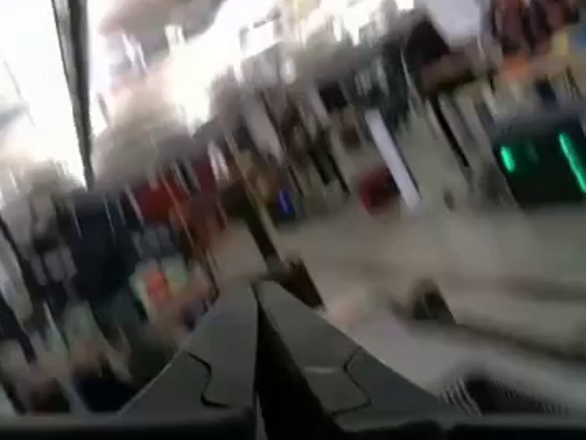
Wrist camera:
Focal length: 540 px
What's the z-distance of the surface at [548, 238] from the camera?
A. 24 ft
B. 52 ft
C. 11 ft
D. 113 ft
C.

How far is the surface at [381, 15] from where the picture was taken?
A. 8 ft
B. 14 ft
B.

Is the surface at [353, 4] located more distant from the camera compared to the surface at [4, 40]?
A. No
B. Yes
B.

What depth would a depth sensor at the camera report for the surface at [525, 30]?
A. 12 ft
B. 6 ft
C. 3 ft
A.

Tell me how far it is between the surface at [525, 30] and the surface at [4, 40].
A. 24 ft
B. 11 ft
B.

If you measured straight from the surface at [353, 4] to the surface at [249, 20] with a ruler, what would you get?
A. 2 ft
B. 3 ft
B.

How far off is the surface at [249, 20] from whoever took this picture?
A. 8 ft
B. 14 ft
B.

